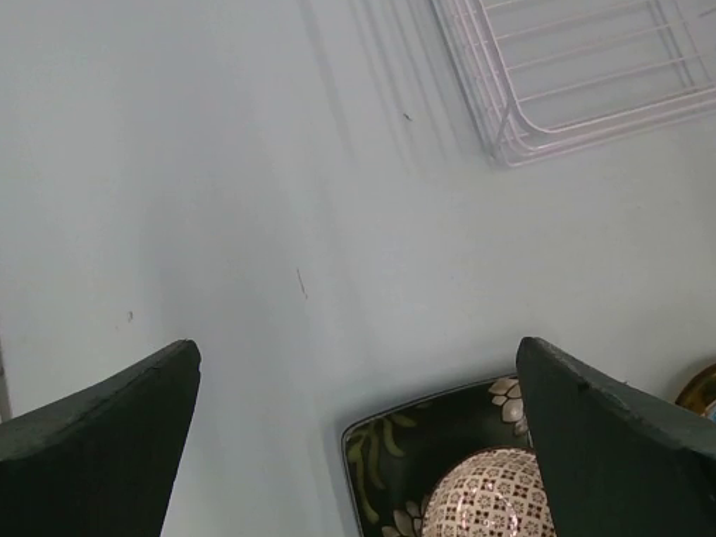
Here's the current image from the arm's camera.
how far away is the surface at (537, 276) from the camera in this shot
Give it in cm. Round it. -> 45
Camera-to-surface at (161, 121) range (cm)? Round it. -> 48
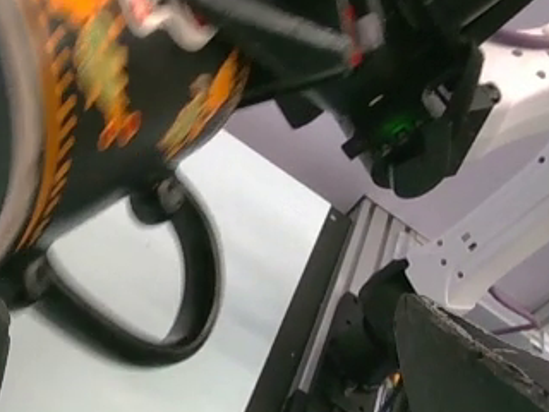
how far away is the surface at (541, 363) from the camera in this shot
Give it in cm. Round it. -> 10
Camera-to-surface at (196, 90) range (cm)? Round it. -> 18
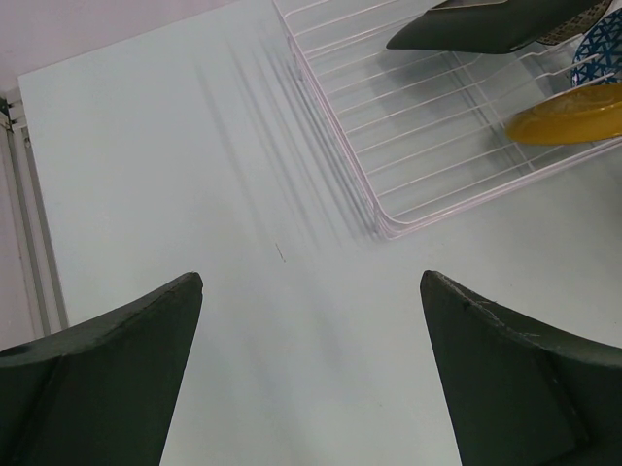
how far away is the surface at (390, 420) from the camera in this shot
Give it in cm. Round it. -> 38
Camera-to-surface at (516, 430) range (cm)? Round it. -> 8
